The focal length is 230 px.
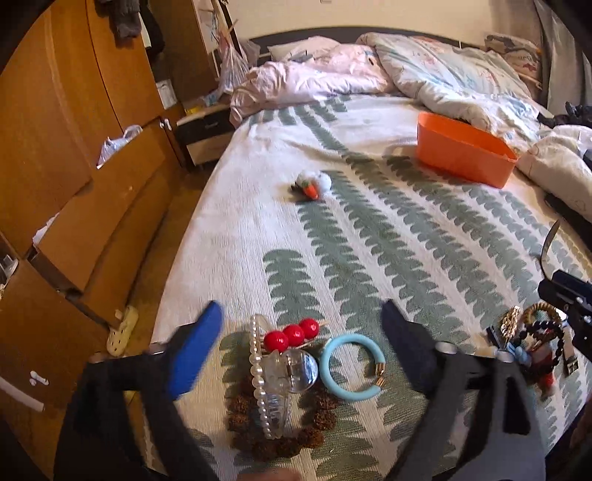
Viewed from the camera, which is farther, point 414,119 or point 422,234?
point 414,119

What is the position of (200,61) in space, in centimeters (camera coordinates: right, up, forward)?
(-70.2, 129.9, 116.1)

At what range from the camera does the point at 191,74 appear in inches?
48.61

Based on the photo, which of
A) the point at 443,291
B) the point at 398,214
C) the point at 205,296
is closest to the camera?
the point at 443,291

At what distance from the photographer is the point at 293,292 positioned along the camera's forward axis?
0.767 ft

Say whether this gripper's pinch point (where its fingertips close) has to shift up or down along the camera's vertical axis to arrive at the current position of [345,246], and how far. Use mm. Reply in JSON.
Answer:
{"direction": "up", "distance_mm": 29}

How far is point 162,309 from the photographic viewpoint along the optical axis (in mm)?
267

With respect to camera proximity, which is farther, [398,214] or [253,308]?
[398,214]

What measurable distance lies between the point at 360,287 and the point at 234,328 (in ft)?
0.442

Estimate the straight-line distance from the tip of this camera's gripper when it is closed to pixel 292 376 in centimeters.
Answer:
5.8

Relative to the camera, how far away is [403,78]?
0.701 metres

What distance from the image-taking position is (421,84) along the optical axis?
2.033 feet

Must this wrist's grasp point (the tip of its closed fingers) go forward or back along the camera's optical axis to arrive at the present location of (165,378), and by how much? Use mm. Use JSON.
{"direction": "back", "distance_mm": 74}

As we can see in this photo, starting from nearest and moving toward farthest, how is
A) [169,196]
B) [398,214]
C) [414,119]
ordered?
[398,214], [414,119], [169,196]

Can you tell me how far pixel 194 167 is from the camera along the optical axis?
1.546m

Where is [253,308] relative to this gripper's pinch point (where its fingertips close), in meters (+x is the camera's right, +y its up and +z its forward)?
(-0.044, -0.034, 0.093)

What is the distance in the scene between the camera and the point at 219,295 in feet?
0.795

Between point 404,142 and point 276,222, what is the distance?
0.345 meters

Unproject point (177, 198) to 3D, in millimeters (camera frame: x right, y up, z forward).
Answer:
(-773, 277, 1312)

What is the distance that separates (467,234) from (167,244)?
1.176 meters

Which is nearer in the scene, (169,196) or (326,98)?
(326,98)

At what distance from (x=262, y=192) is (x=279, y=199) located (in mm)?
37

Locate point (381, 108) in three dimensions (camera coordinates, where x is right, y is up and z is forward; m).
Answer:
(0.287, 0.452, 0.648)

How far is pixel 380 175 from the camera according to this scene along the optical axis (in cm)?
37.0

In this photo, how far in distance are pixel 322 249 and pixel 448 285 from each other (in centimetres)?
15.3

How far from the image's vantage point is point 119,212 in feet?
2.187

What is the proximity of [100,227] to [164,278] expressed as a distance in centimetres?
38.3
